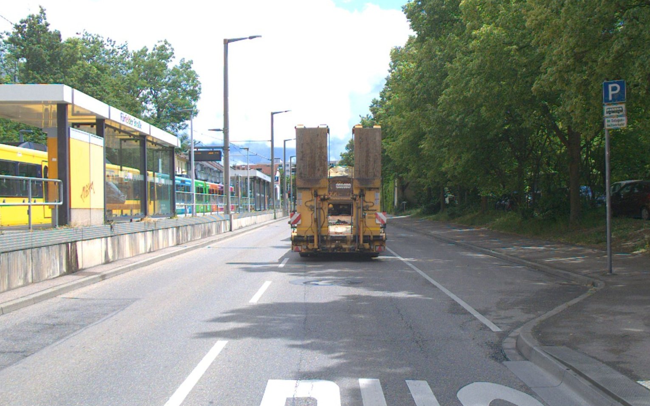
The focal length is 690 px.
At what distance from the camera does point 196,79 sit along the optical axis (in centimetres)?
6951

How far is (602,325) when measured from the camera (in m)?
7.91

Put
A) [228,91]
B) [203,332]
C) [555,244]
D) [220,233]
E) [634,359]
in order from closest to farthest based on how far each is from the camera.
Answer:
[634,359], [203,332], [555,244], [220,233], [228,91]

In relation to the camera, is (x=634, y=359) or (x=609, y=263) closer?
(x=634, y=359)

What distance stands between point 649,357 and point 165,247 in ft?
55.7

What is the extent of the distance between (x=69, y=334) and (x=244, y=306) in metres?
2.85

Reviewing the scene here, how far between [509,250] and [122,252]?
11.5m

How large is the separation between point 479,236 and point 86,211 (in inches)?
737

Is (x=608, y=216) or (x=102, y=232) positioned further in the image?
(x=608, y=216)

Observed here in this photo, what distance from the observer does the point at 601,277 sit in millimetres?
13512

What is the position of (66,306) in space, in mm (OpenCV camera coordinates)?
(-3906, 1502, 10505)

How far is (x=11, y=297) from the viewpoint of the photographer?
10498 mm

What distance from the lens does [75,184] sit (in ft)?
46.0

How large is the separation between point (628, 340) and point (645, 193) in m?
20.5

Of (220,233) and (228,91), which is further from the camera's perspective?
(228,91)

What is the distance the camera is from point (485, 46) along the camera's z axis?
17157 millimetres

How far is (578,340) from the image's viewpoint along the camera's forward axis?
7185 millimetres

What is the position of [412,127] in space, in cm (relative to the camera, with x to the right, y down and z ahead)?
(576, -477, 4496)

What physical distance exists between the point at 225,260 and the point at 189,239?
6.31 m

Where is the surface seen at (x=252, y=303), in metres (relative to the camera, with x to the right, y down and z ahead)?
(-1.15, 1.52, 10.90)

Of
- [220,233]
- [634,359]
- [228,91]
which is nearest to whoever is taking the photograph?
[634,359]

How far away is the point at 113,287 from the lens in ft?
41.6

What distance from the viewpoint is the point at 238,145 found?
6390 centimetres
